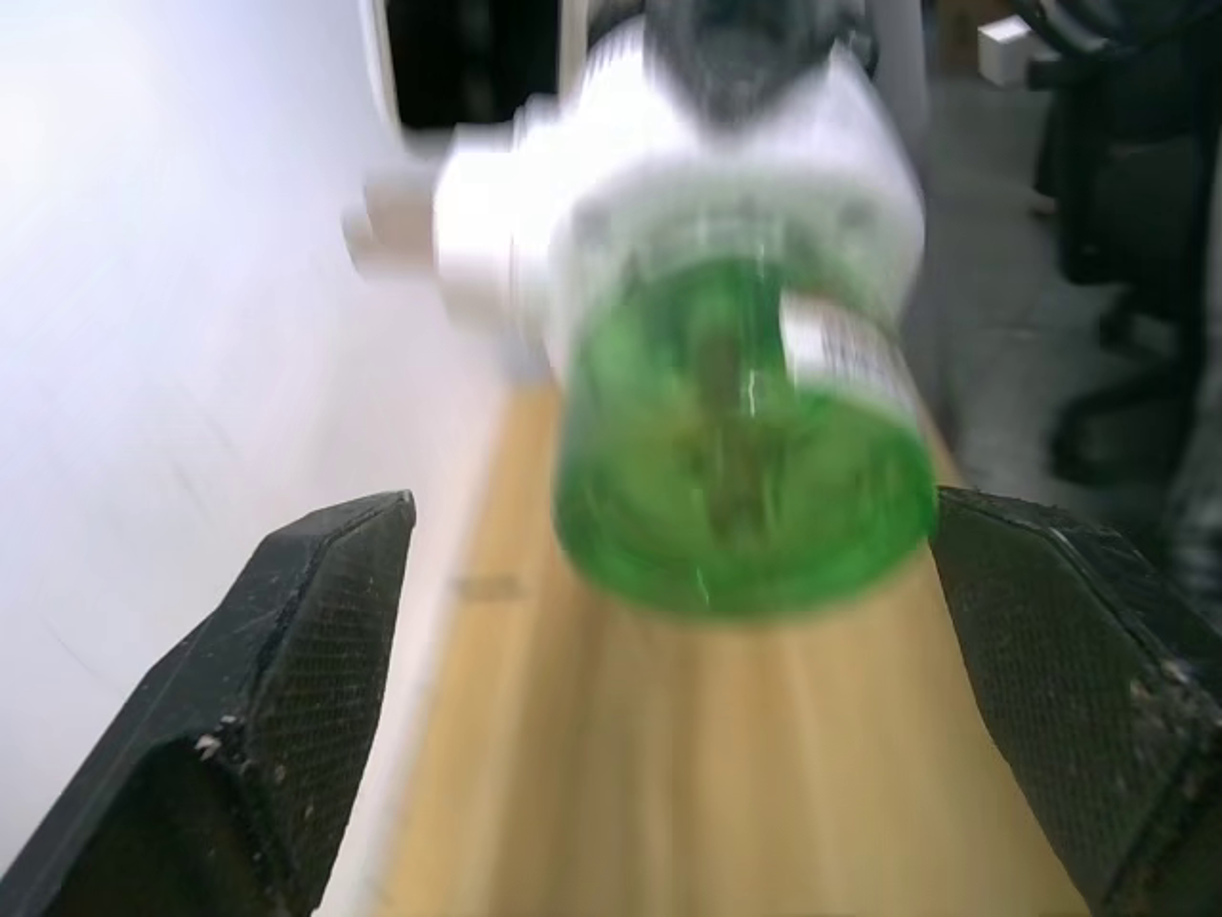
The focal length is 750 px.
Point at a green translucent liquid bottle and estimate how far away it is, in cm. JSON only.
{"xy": [778, 381], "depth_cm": 8.5}
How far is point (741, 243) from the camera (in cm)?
9.6
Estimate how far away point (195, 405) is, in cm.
37.3
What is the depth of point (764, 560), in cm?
9.6
